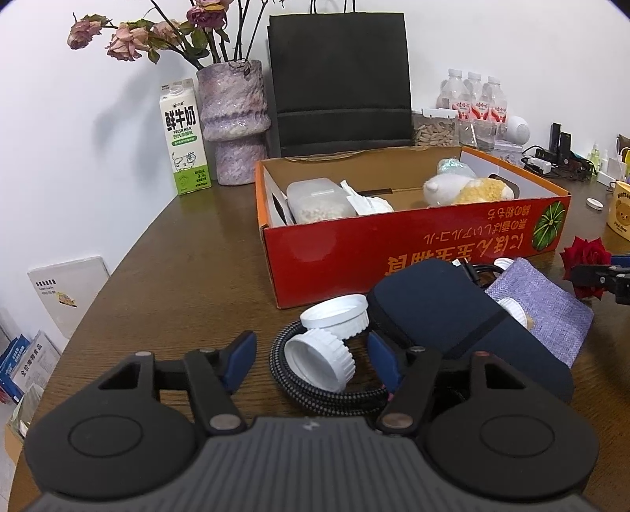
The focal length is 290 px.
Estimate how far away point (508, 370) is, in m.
0.075
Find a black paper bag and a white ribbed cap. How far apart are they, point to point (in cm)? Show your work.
Black paper bag: pixel (340, 70), depth ≈ 44.9 cm
White ribbed cap: pixel (315, 354), depth ≈ 14.9 cm
Gap in the image plane ≈ 40.2 cm
Depth gap = 44.9 − 14.9 = 30.0 cm
Total distance = √(gap in the image plane² + depth gap²) = √(40.2² + 30.0²) = 50.2 cm
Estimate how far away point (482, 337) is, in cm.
13.7
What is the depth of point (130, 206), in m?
0.653
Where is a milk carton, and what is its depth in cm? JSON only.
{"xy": [178, 104], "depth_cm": 46.0}
